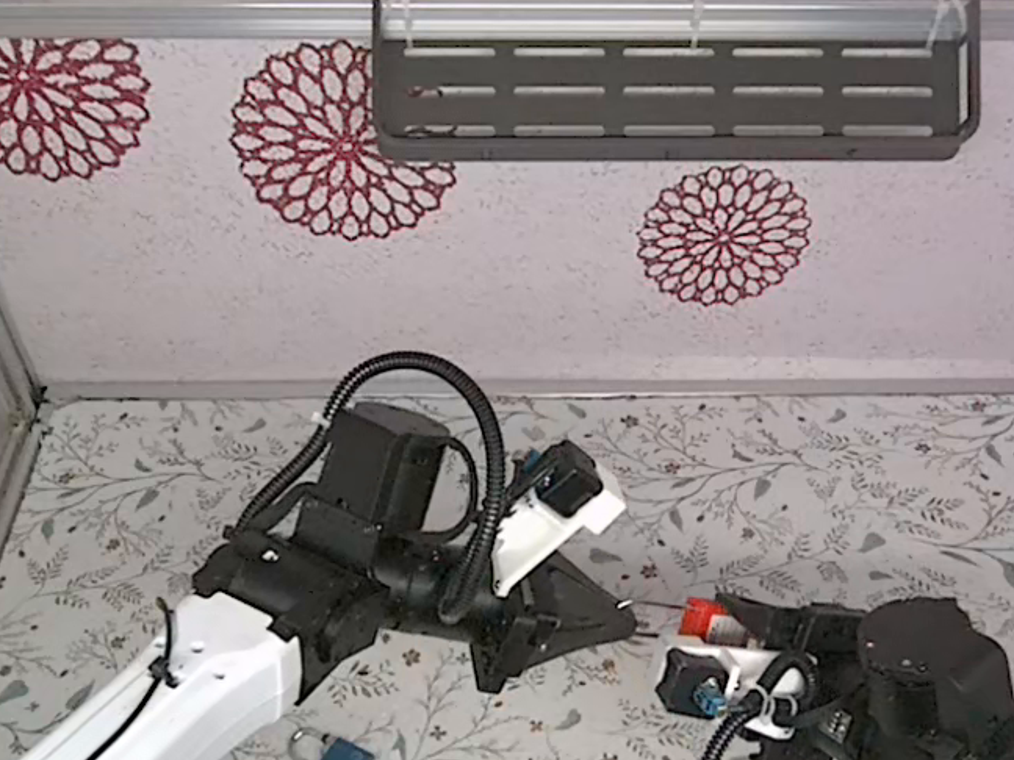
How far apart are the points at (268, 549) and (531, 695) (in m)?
0.450
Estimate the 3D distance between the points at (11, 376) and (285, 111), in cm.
43.9
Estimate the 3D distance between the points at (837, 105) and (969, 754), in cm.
58.7
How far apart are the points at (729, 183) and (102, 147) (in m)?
0.578
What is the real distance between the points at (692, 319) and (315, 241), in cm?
39.8
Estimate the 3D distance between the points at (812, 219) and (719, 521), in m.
0.309
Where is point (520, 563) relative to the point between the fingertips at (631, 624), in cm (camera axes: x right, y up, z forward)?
-7.0, 4.2, -6.7
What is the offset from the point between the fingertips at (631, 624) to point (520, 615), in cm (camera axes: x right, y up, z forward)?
-7.0, 1.4, -8.2
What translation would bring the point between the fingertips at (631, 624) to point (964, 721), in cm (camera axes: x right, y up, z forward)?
14.6, -2.8, -17.7
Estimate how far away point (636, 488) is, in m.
1.160
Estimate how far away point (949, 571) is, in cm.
109.7
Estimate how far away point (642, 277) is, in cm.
118.4
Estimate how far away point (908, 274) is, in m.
1.182
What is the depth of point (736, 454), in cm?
118.7
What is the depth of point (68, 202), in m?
1.098
